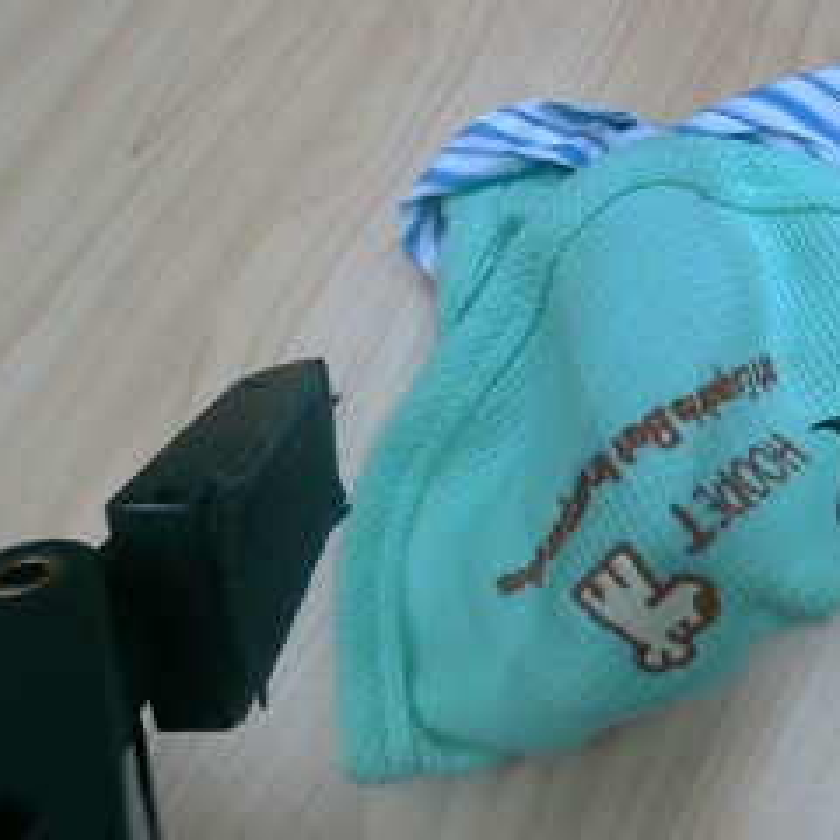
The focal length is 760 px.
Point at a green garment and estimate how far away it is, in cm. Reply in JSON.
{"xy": [656, 474], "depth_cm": 13.9}
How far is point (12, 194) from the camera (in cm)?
23.7
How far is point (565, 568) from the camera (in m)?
0.144
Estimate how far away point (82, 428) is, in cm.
21.0
